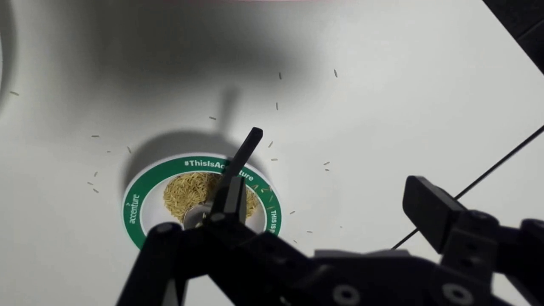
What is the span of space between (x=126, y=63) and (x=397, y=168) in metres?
0.31

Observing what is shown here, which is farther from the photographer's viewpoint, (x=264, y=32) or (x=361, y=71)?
(x=361, y=71)

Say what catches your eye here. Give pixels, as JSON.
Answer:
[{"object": "spoon handle", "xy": [242, 157]}]

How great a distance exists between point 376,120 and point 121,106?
26.2 centimetres

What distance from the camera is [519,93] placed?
1.016 feet

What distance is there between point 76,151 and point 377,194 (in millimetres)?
347

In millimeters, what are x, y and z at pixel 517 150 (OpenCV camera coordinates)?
(297, -2, 346)

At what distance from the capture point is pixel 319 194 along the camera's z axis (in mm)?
357

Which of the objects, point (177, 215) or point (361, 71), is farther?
point (177, 215)

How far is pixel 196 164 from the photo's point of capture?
10.21 inches

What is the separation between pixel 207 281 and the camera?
42.2 centimetres

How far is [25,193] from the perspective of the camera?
0.33 m

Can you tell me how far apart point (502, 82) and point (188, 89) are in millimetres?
322

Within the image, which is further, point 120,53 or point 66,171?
point 66,171

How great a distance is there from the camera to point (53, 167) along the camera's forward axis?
1.027 feet

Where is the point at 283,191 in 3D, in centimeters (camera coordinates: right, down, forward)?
(1.9, 4.7, 35.0)

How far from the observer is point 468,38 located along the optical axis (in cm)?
27.8

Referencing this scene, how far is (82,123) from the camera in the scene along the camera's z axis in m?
0.29
